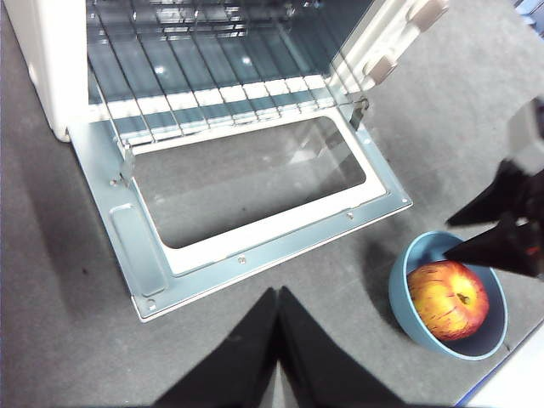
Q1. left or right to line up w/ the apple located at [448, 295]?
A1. Right

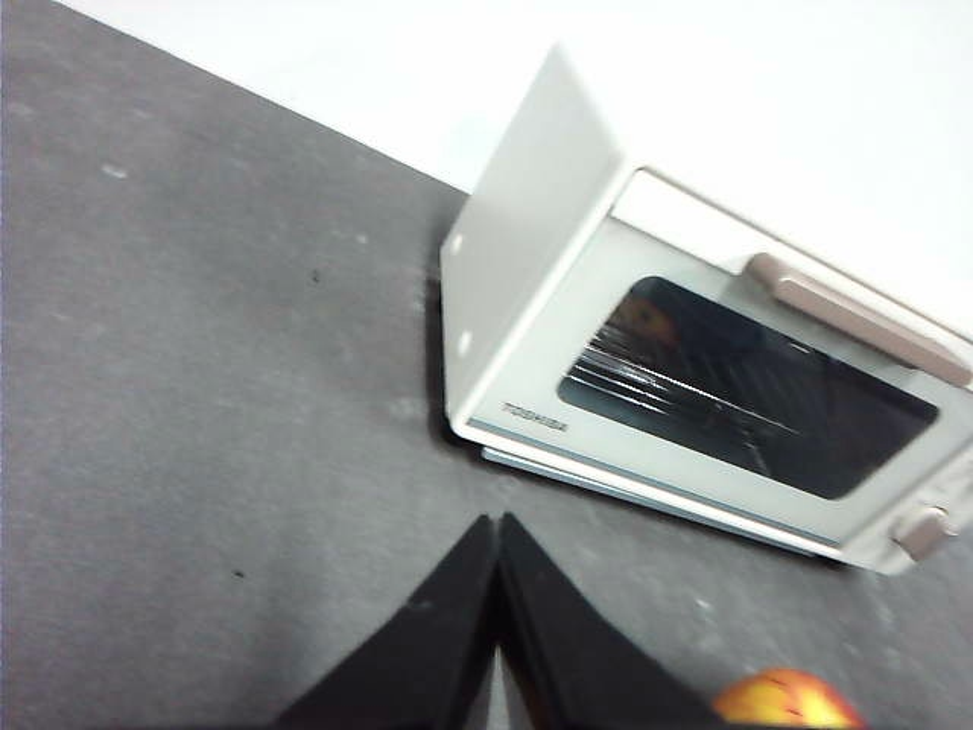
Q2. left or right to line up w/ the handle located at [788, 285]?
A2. Right

